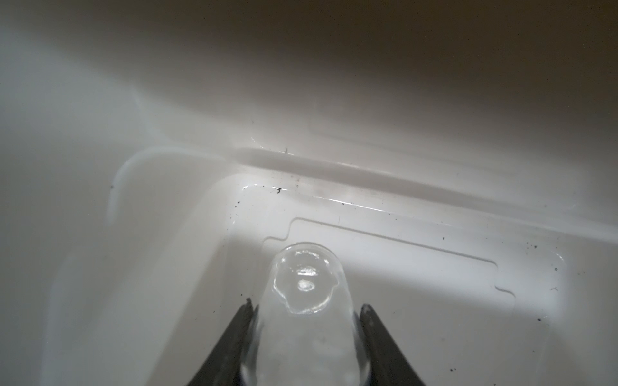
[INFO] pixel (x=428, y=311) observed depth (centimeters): 18.0
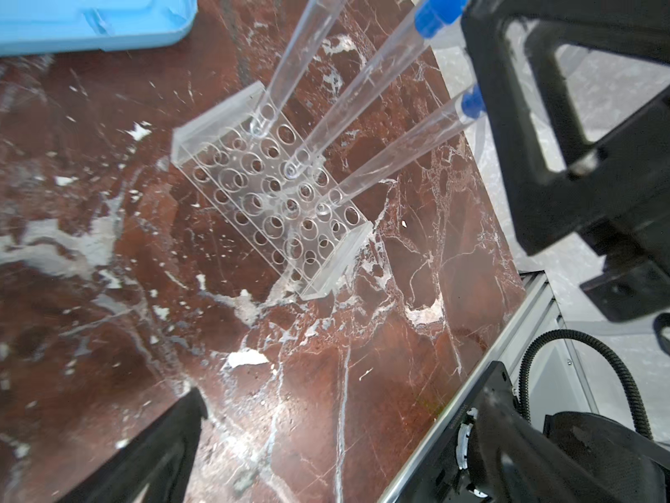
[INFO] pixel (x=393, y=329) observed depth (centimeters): 27.3
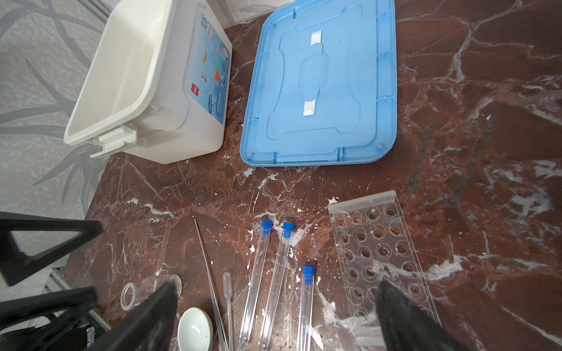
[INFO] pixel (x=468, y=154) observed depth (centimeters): 22.5
